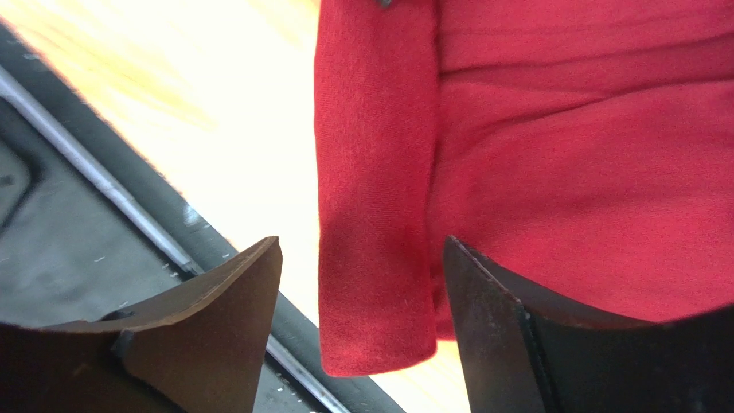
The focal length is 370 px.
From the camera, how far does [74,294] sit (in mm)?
219

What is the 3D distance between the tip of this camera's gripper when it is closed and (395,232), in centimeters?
1.8

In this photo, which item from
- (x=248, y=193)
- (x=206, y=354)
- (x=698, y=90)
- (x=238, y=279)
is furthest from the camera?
(x=248, y=193)

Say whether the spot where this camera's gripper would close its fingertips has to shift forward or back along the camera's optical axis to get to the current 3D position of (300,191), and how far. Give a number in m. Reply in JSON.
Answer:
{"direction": "forward", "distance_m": 0.038}

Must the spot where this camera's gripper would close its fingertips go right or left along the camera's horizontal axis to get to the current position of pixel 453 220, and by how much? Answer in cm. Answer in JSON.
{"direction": "right", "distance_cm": 4.4}

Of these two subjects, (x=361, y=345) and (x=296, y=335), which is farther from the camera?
(x=296, y=335)

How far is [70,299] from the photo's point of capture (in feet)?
0.72

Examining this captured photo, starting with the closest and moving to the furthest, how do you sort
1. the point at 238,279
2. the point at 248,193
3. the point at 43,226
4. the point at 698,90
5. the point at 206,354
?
the point at 206,354, the point at 238,279, the point at 698,90, the point at 248,193, the point at 43,226

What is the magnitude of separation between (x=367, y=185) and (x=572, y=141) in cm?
9.0

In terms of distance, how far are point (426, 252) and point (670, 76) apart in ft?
0.40

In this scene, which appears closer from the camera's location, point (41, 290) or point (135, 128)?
point (135, 128)

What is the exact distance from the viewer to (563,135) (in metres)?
0.16

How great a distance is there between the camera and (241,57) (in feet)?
0.60

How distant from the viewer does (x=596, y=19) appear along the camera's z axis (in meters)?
0.15

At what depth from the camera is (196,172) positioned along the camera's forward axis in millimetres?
196

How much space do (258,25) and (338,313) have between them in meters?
0.14

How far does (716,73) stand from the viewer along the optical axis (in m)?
0.14

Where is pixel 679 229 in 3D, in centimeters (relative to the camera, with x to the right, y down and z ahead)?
(13.5, 1.0, 15.5)

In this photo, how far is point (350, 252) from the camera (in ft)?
0.52

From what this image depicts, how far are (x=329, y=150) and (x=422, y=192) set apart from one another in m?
0.04

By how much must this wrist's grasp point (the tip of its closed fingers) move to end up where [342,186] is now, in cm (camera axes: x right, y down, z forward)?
(-0.8, -2.5, 0.5)

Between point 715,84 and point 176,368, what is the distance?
0.20 meters

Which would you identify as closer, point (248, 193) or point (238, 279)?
point (238, 279)

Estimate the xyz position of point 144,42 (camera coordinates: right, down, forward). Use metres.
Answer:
(-0.113, -0.084, 0.190)

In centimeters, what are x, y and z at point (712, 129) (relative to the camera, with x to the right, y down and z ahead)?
(13.9, -3.0, 14.5)

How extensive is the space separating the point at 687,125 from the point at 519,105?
0.07 metres

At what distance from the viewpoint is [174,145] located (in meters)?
0.20
